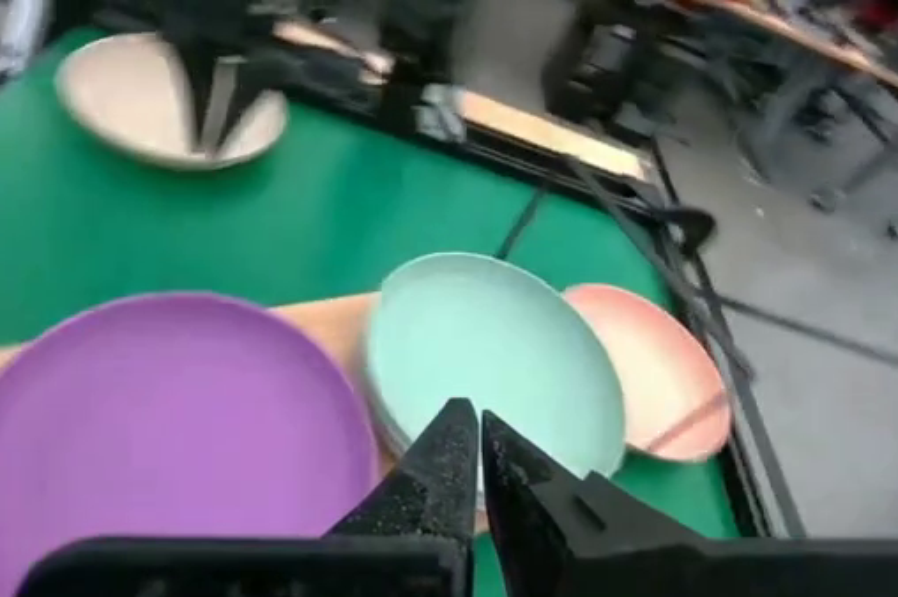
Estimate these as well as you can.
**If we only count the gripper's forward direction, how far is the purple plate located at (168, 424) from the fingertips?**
Roughly 7.5 inches.

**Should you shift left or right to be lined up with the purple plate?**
For the purple plate, it's left.

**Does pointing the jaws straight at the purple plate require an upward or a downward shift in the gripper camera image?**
Down, in its own frame.

